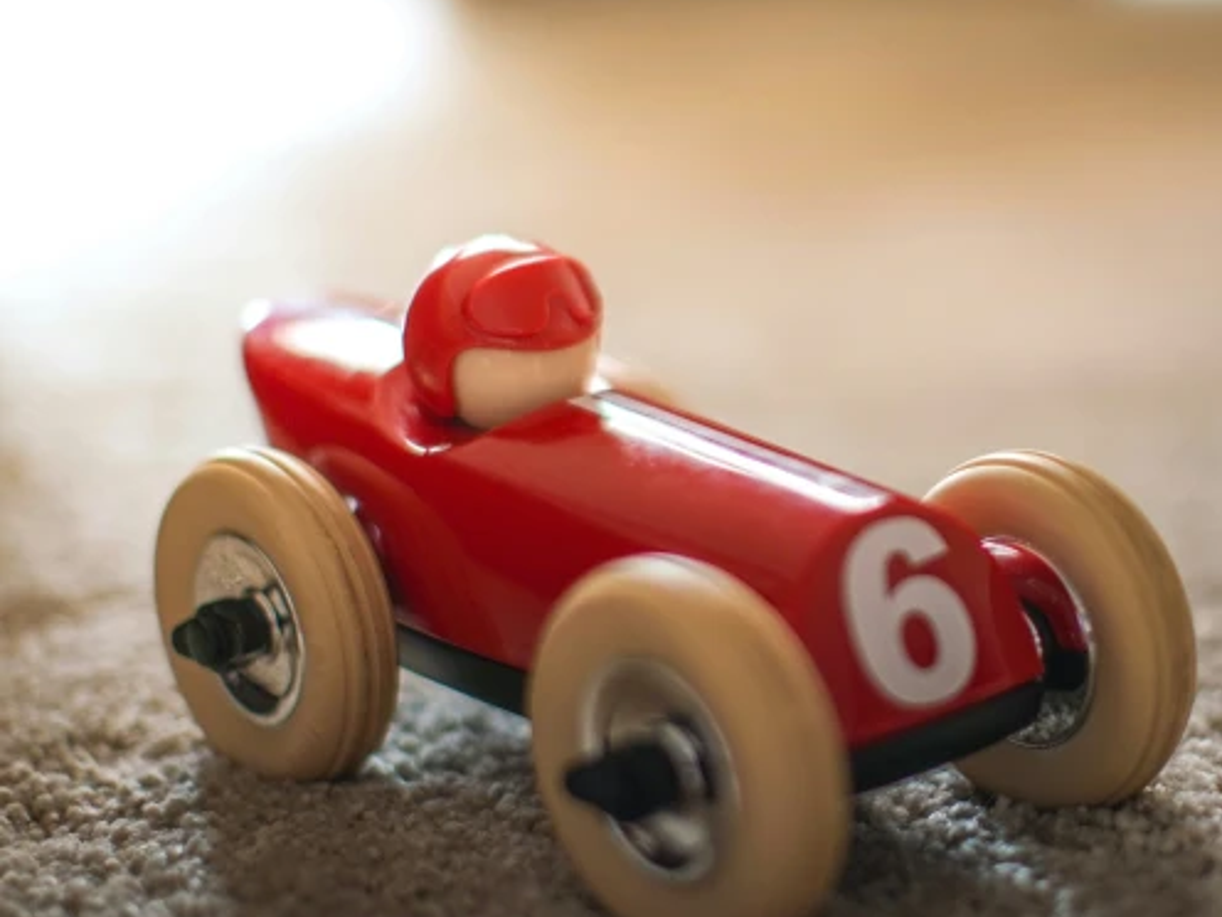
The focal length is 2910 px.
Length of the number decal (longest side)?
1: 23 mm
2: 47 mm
1
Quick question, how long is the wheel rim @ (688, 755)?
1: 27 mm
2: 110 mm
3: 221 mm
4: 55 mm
1
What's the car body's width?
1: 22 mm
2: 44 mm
2
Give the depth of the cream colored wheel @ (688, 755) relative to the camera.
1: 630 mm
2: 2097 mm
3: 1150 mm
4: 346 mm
4
